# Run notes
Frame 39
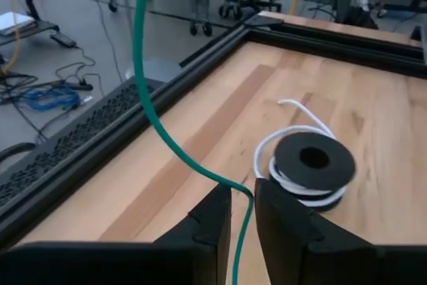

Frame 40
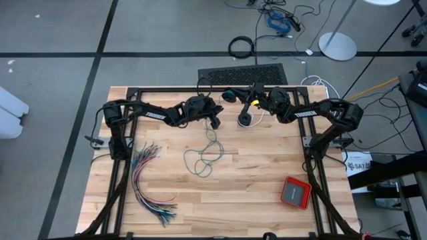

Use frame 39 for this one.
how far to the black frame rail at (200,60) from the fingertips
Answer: It's 30.9 centimetres.
